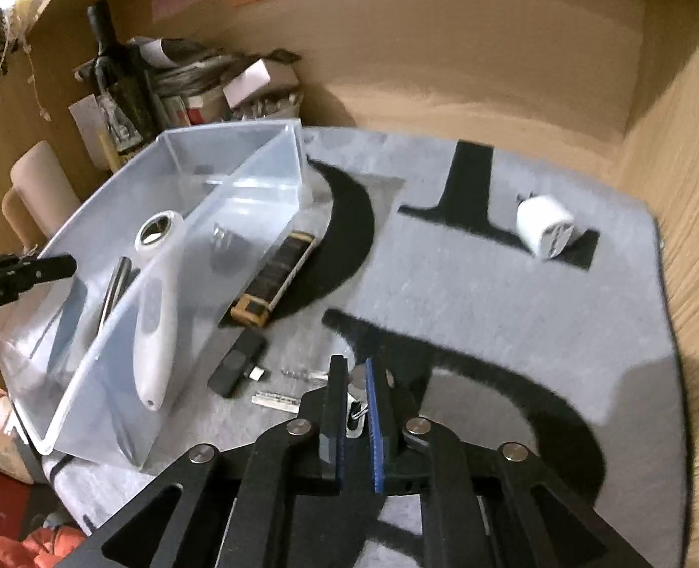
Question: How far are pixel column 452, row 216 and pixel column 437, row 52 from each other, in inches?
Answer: 8.7 inches.

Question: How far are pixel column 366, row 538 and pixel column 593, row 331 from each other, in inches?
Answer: 7.1 inches.

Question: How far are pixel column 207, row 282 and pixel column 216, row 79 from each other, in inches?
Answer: 12.4 inches.

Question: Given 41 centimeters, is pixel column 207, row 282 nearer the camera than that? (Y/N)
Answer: Y.

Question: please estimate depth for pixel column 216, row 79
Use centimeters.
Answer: 31.4 centimeters.

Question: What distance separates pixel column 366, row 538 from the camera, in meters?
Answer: 0.105 meters.

